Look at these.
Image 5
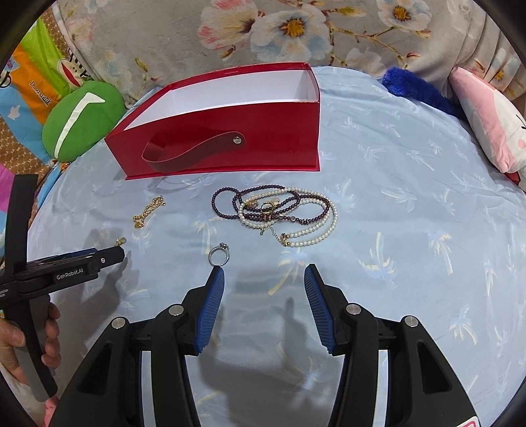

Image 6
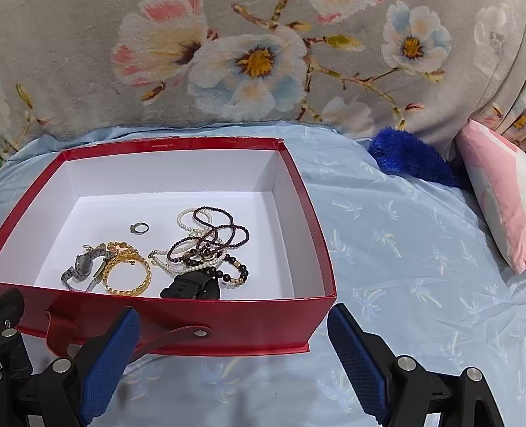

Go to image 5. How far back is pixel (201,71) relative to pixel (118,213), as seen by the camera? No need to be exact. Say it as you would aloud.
Twenty-three centimetres
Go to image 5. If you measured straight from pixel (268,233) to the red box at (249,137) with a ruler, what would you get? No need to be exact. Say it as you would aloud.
Eleven centimetres
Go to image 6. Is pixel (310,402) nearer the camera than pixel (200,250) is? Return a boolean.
True
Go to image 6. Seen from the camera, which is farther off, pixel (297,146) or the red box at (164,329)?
Pixel (297,146)
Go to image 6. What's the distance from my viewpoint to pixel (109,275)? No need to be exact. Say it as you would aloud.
Twenty-six centimetres
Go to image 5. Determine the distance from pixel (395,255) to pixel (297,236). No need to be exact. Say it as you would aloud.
Ten centimetres
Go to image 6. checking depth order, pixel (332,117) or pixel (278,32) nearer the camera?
Pixel (278,32)
